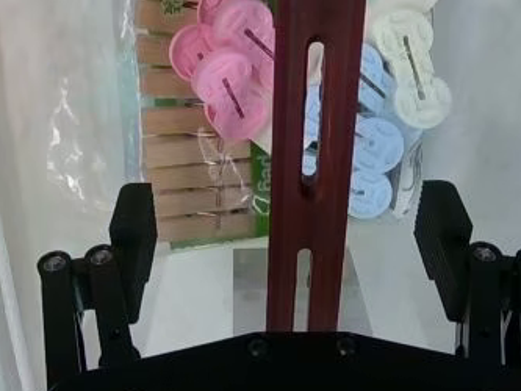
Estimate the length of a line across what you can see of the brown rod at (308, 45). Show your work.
Actual size ≈ 1.9 cm
Edge pixels: (275, 44), (358, 48)
Apparent size = √((358 − 275)² + (48 − 44)²) = 83 px
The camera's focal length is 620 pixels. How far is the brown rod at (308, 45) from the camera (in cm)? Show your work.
Distance = focal length × actual size ÷ apparent size = 620 × 1.9 ÷ 83 = 14.2 cm
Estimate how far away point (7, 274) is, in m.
0.19
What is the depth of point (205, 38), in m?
0.28
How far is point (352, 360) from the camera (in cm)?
11.9
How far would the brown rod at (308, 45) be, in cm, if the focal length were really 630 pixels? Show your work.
Distance = focal length × actual size ÷ apparent size = 630 × 1.9 ÷ 83 = 14.4 cm
